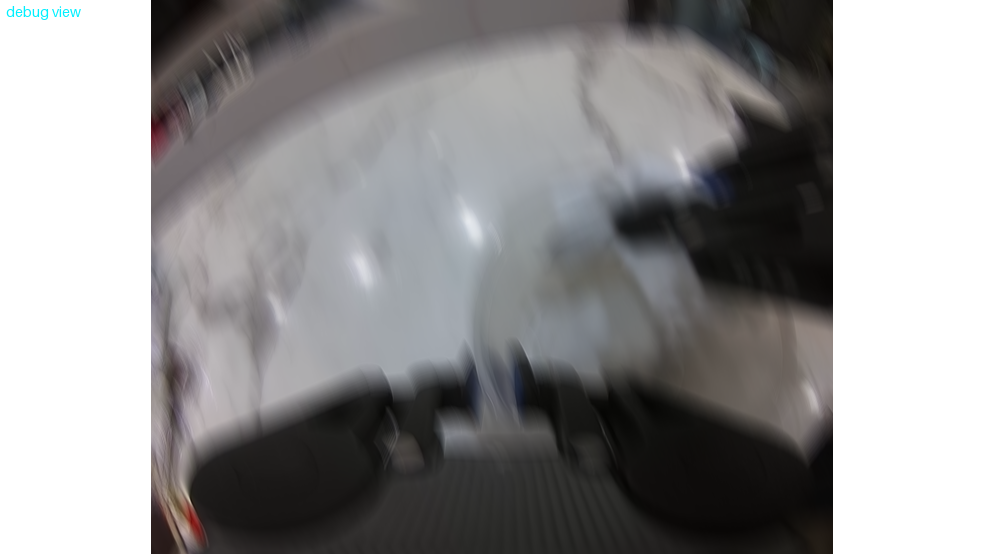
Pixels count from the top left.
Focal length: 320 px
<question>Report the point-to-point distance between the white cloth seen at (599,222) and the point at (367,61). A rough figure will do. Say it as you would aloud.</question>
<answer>one hundred thirty-two centimetres</answer>
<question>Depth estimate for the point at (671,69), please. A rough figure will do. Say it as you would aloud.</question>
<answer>thirty-three centimetres</answer>
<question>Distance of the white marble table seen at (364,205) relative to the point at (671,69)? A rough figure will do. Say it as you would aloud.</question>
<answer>forty-four centimetres</answer>
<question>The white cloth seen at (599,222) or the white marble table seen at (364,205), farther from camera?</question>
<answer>the white marble table</answer>
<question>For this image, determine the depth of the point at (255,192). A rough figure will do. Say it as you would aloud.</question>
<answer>twenty-eight centimetres</answer>
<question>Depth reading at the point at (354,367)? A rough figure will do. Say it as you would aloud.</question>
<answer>nineteen centimetres</answer>
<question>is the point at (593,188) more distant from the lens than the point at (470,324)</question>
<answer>no</answer>
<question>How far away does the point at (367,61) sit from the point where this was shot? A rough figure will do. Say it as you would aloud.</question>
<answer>ninety-six centimetres</answer>
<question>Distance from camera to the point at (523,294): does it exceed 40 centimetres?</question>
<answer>no</answer>
